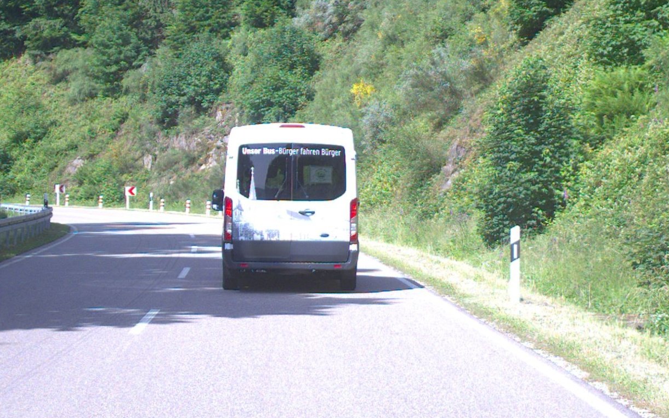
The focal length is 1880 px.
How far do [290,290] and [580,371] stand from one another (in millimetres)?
11697

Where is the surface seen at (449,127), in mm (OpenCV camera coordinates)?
(4087, -2875, 66672)

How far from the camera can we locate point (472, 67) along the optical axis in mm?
65767

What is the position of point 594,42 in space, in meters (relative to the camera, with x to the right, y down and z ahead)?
(7.73, -4.93, 55.85)

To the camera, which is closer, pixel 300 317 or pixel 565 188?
pixel 300 317

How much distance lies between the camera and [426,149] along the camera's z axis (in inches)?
2432

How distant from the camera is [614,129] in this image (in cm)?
4377

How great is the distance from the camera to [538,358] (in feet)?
56.2

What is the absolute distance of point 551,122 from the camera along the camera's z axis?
40.0 meters

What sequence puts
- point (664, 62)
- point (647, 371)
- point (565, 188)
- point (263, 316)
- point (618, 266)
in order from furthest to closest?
point (664, 62), point (565, 188), point (618, 266), point (263, 316), point (647, 371)

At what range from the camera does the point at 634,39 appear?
149ft

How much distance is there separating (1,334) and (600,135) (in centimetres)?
2228

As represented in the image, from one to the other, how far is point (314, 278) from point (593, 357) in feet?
36.0

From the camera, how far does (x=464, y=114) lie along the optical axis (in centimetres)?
6525

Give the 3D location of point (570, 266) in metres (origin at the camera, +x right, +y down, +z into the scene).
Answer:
(4.01, 0.97, 31.87)

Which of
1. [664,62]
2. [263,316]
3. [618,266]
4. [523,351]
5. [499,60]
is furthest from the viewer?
[499,60]

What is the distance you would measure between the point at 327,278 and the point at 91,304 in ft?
14.5

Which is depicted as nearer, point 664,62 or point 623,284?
point 623,284

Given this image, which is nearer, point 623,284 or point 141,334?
point 141,334

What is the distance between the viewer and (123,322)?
2121cm

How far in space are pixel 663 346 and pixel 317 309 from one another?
641 cm

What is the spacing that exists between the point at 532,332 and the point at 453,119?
46.3 meters

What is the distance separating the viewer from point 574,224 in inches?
1393
